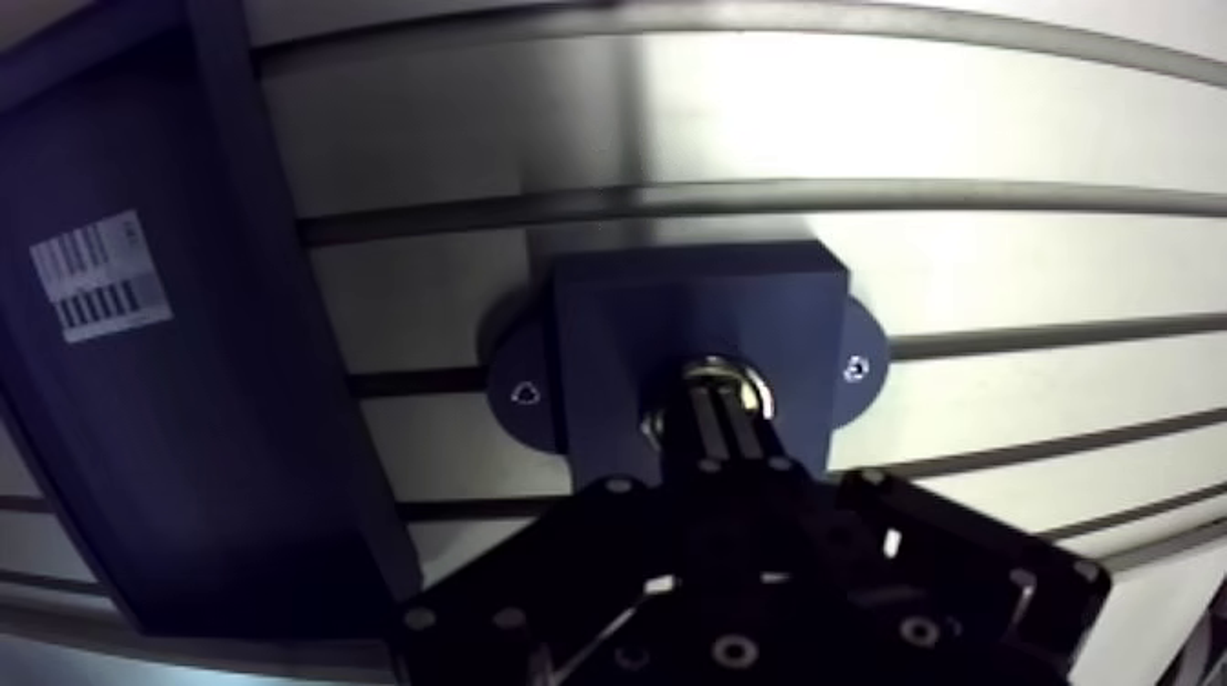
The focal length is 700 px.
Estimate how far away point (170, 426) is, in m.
0.20
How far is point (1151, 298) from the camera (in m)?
0.20
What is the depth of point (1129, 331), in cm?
20.7
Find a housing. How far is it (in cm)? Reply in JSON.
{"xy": [638, 329], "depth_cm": 17.2}
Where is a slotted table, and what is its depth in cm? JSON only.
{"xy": [1021, 145], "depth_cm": 17.4}
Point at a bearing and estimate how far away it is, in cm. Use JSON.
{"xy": [755, 391], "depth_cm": 17.1}
